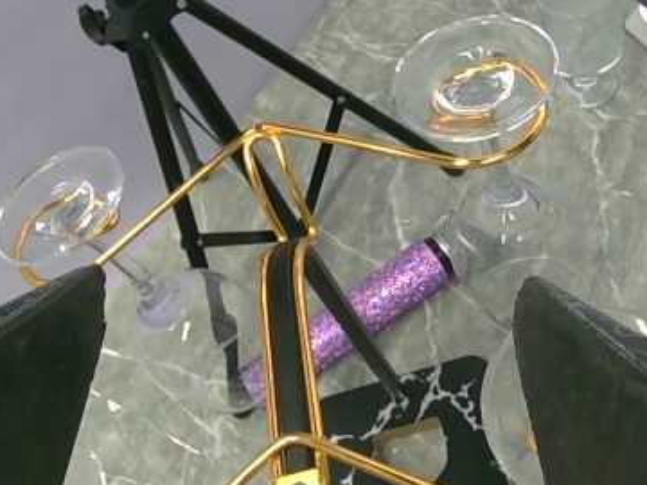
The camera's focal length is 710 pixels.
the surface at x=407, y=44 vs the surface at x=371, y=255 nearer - The surface at x=371, y=255
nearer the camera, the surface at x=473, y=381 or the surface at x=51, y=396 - The surface at x=51, y=396
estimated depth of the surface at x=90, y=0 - 62.3 centimetres
